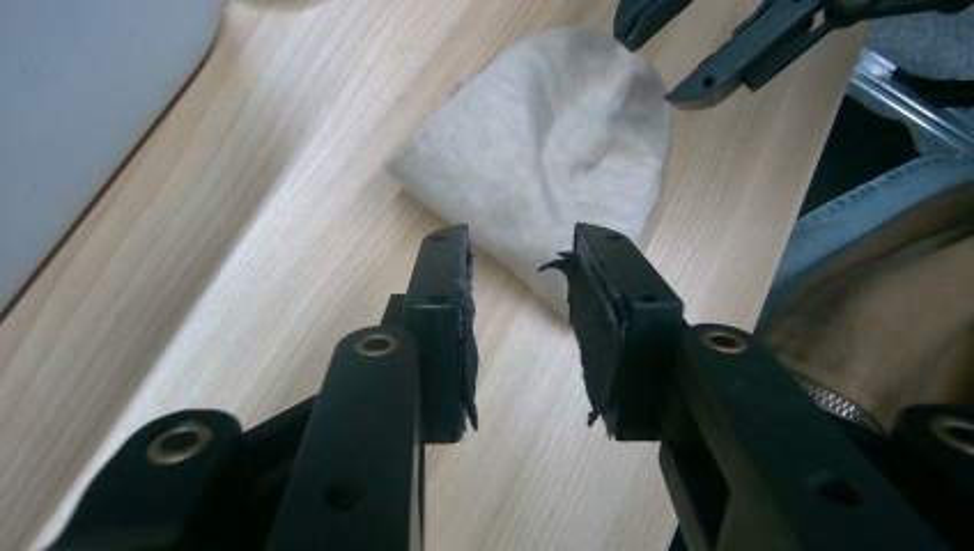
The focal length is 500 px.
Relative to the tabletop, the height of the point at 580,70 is two centimetres.
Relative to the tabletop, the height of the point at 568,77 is two centimetres.
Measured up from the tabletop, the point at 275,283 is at zero centimetres.
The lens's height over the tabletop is seventeen centimetres.
